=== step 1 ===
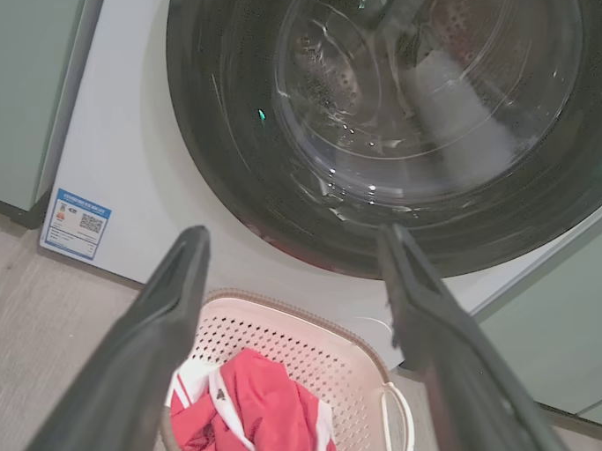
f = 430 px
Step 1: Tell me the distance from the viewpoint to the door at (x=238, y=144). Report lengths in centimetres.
46.0 centimetres.
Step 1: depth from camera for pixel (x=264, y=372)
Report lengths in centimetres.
62.8 centimetres.
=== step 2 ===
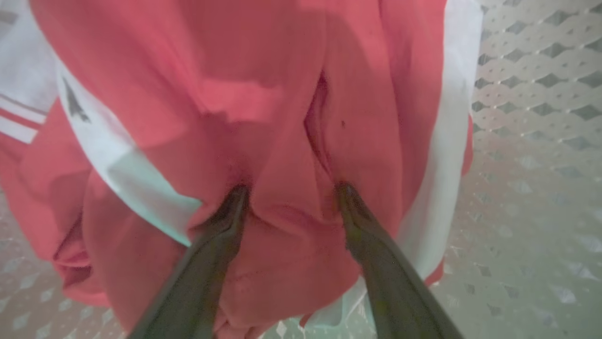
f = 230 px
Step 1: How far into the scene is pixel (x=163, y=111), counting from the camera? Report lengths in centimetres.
46.9 centimetres.
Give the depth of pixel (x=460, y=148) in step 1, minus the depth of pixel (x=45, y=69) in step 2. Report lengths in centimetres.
40.4 centimetres.
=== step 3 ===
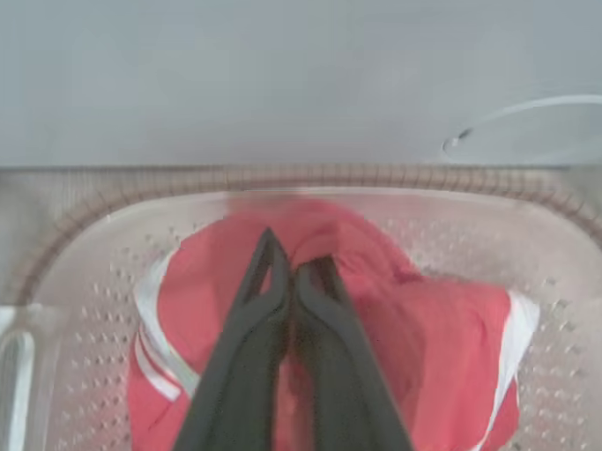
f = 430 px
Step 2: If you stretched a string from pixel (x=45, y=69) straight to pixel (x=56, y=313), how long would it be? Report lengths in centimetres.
13.4 centimetres.
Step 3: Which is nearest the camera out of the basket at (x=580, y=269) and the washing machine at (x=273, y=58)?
The washing machine.
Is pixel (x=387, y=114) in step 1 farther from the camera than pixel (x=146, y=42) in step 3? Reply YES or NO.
YES.
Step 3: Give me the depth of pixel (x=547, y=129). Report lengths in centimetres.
24.8 centimetres.
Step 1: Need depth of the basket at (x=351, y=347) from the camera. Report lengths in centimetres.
64.2 centimetres.
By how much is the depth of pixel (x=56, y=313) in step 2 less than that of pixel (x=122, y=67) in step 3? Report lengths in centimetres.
6.3 centimetres.
